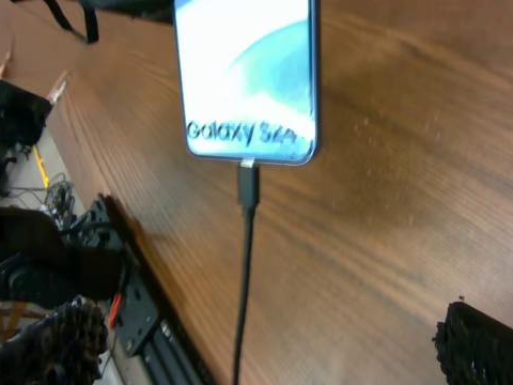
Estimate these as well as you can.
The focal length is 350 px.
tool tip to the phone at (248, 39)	0.111 m
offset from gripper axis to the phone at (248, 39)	0.012 m to the left, 0.069 m up
